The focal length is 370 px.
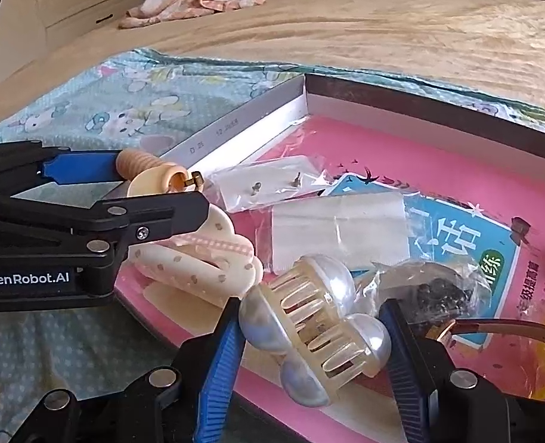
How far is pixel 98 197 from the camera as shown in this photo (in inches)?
10.41

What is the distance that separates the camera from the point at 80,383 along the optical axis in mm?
151

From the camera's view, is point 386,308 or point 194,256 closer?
point 386,308

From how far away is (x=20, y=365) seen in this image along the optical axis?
0.162 m

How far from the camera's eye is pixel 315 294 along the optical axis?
103 millimetres

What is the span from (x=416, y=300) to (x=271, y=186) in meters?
0.117

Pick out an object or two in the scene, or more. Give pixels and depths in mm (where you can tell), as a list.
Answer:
- hair tie (148, 172)
- blue printed card (458, 244): 177 mm
- brown band (541, 344)

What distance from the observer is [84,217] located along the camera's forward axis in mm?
109

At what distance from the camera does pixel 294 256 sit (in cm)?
18.3

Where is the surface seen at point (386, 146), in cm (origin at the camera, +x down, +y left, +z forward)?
(-5.6, -8.3, 25.7)

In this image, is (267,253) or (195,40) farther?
(195,40)

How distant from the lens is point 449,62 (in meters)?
0.378

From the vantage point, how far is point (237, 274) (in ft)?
0.509

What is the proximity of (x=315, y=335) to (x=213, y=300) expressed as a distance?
0.242 ft

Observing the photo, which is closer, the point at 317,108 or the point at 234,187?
the point at 234,187

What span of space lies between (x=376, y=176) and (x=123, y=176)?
6.22 inches

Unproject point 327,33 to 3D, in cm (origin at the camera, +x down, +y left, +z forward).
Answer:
(-28.9, -7.9, 50.5)

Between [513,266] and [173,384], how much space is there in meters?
0.170
